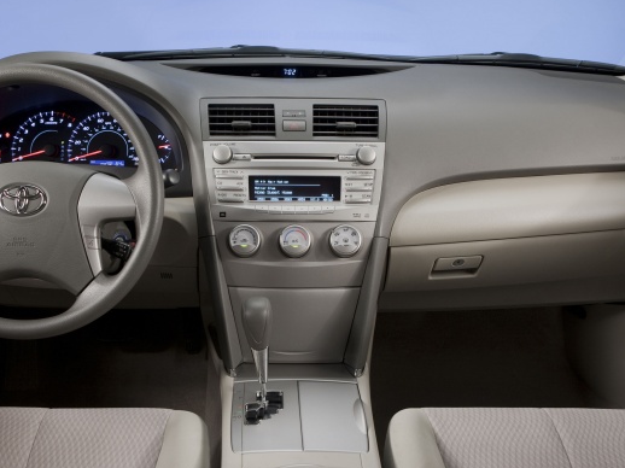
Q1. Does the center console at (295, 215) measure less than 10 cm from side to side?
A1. no

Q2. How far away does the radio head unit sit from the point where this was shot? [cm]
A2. around 115.9 cm

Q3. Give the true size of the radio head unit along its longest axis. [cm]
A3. around 26.3 cm

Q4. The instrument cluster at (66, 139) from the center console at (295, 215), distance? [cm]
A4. around 38.3 cm

